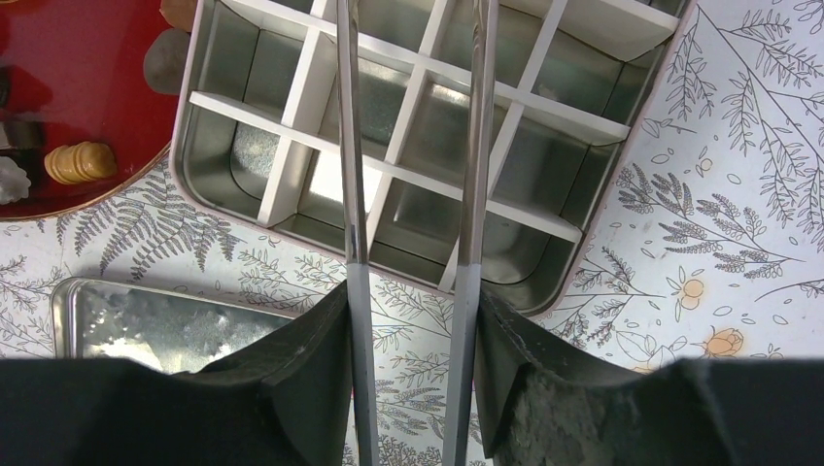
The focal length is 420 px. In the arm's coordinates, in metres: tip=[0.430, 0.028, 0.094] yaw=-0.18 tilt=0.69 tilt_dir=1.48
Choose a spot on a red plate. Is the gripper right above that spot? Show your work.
Red plate: pixel (76, 43)
Going straight down, the gripper lands at: (427, 241)
Offset right in the picture ≈ -0.190 m
Offset up in the picture ≈ 0.110 m
Picture right, in the arm's axes = (cos(yaw), sin(yaw)) = (cos(-0.18), sin(-0.18)) = (0.984, -0.179)
Picture up, in the arm's axes = (-sin(yaw), cos(yaw)) = (0.179, 0.984)
Move = offset right × picture right + offset up × picture up = -0.190 × (0.984, -0.179) + 0.110 × (0.179, 0.984) = (-0.167, 0.142) m
Goal = tip + move = (0.430, 0.028) + (-0.167, 0.142) = (0.263, 0.170) m
Length of the move = √((-0.167)² + 0.142²) = 0.219 m
Lined up (within 0.02 m)? 0.219 ≥ 0.02, so no
